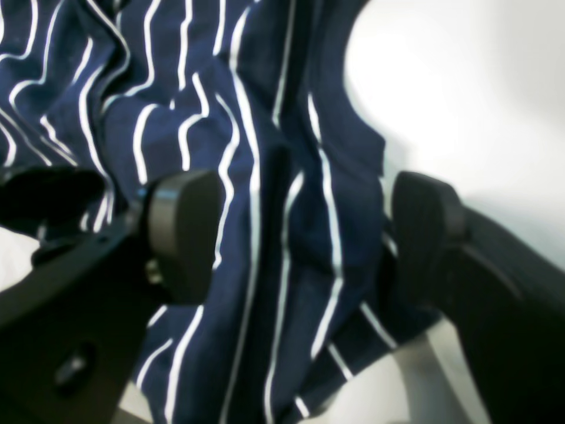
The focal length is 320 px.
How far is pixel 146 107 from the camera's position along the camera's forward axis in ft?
0.725

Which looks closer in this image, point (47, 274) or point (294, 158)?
point (47, 274)

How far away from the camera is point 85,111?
0.244m

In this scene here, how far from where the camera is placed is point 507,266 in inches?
2.36

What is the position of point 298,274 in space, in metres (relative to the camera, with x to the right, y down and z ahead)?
(0.008, 0.031, 0.161)

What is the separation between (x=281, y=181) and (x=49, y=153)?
223 millimetres

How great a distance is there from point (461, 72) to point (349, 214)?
0.265 ft

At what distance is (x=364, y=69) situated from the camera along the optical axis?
16.2cm

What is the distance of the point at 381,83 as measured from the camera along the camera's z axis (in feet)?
0.513

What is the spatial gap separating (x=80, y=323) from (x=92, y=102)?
0.231m

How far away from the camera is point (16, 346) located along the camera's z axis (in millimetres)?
53

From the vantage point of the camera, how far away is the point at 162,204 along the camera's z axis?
0.080 meters

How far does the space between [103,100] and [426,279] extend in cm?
25.4

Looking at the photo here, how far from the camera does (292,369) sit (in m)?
0.154

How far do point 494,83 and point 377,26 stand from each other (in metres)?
0.064

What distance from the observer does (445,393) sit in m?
0.128

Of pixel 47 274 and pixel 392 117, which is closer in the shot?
pixel 47 274

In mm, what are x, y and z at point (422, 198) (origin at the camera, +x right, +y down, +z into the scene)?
(38, -4, 84)

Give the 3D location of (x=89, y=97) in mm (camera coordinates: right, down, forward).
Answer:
(-142, -84, 246)

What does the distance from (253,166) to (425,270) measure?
0.106m

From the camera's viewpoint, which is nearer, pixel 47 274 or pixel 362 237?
pixel 47 274
